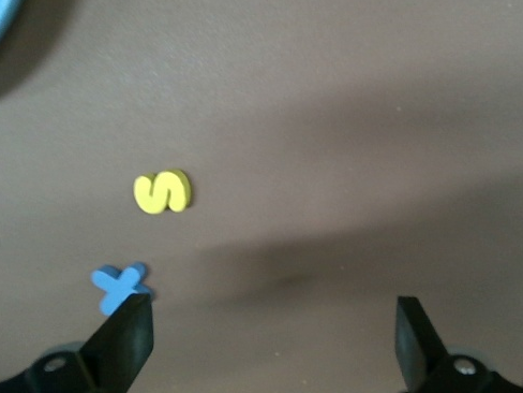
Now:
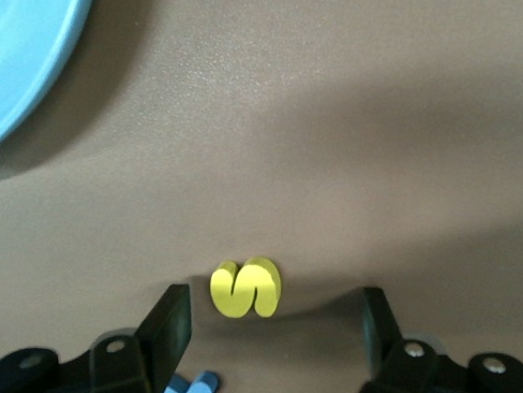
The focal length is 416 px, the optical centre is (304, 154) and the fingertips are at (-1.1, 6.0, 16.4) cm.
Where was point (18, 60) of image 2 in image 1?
out of view
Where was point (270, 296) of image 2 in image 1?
[181, 196]
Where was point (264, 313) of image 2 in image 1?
[176, 209]
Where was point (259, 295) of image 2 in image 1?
[172, 195]
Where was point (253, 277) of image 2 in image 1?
[166, 181]
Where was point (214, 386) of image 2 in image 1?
[142, 272]
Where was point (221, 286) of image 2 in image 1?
[142, 189]
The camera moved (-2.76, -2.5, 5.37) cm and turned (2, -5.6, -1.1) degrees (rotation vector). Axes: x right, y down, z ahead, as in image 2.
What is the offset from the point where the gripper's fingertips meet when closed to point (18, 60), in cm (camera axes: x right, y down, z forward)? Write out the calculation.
Match in image 1: out of view, so can't triangulate
Estimated depth ≈ 14.5 cm
Right of the camera = (x - centre x) × depth / focal length = (18 - 304) × 14.5 / 416 = -10.0 cm
Down from the camera = (y - centre y) × depth / focal length = (60 - 154) × 14.5 / 416 = -3.3 cm
From the fingertips = (right, down, depth) - fingertips = (-10.0, -3.3, 14.5) - (-1.1, 6.0, 16.4) = (-8.9, -9.3, -1.9) cm
Between the fingers? no
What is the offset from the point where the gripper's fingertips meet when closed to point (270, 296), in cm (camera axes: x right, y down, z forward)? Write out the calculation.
Match in image 1: (181, 196)
Lens distortion: small
Corrected for the turn = (181, 196) rotated by (-2, 5.6, 1.1) degrees = (223, 208)
Disparity in y = 208 - 296 = -88 px
Pixels from centre = 208 - 154 = 54 px
Depth = (focal length × move down - pixels from centre × move ahead) / disparity = (416 × (-2.5) - 54 × 5.37) / (-88) = (-1040 - 289.98) / (-88) = -1329.98 / (-88) = 15.1 cm
Right of the camera = (x - centre x) × depth / focal length = (270 - 304) × 15.1 / 416 = -1.2 cm
Down from the camera = (y - centre y) × depth / focal length = (296 - 154) × 15.1 / 416 = 5.2 cm
From the fingertips = (right, down, depth) - fingertips = (-1.2, 5.2, 15.1) - (-1.1, 6.0, 16.4) = (-0.1, -0.8, -1.3) cm
Between the fingers? yes
